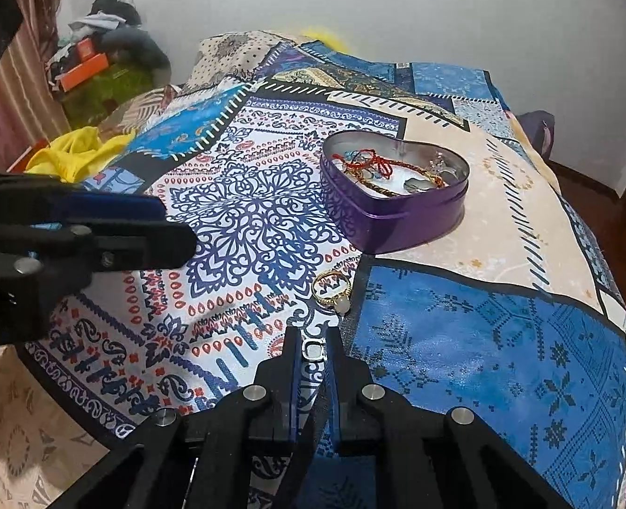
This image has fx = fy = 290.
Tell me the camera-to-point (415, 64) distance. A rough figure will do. 62cm
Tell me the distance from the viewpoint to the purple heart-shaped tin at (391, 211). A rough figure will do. 14cm
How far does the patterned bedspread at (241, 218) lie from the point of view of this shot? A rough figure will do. 17cm
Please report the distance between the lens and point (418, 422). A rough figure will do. 6cm
